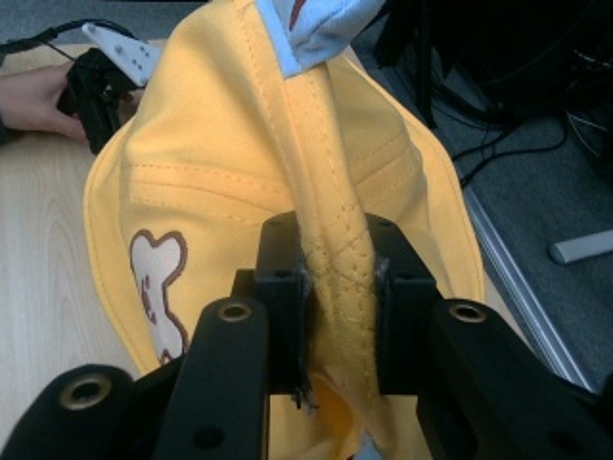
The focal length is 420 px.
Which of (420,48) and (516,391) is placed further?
(420,48)

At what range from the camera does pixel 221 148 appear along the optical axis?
0.12 meters

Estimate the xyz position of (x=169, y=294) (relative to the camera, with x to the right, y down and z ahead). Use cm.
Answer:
(-4.3, 2.0, 12.8)

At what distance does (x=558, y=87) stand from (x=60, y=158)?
5.913 ft

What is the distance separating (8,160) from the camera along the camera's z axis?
0.45 meters

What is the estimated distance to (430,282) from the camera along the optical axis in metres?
0.08

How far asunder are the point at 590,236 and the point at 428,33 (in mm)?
874

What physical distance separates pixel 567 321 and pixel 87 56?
1413mm

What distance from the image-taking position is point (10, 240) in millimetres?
410

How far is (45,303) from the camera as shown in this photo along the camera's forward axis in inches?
15.34

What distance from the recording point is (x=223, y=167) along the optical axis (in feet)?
0.40

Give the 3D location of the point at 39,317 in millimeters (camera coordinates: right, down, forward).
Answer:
(-255, 83, 383)

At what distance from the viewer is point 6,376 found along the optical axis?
353 mm

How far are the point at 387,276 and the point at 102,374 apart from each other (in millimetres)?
52

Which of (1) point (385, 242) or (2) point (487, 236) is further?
(2) point (487, 236)

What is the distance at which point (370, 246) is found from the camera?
8.7 cm

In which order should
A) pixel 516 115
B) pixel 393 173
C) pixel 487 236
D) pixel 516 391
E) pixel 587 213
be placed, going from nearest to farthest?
pixel 516 391
pixel 393 173
pixel 487 236
pixel 587 213
pixel 516 115
